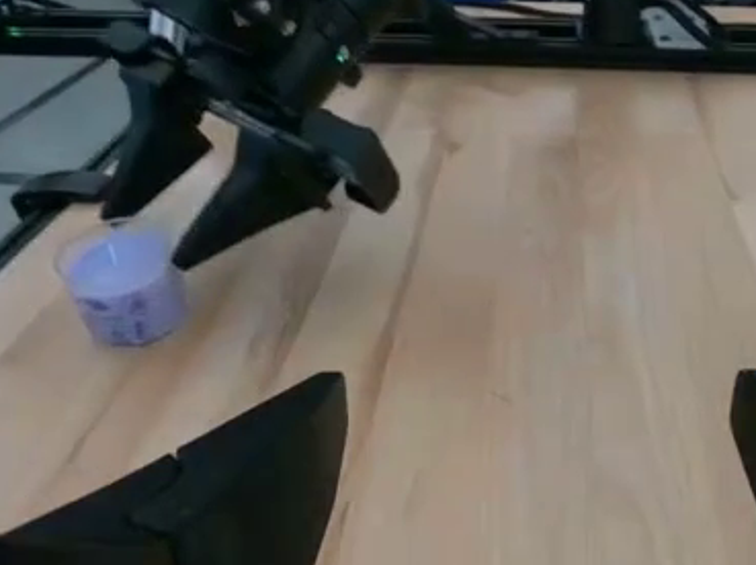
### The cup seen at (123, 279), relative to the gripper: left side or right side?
Left.

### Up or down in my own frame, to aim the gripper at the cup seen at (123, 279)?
Down.

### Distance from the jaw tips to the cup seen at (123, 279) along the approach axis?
19.0 centimetres.

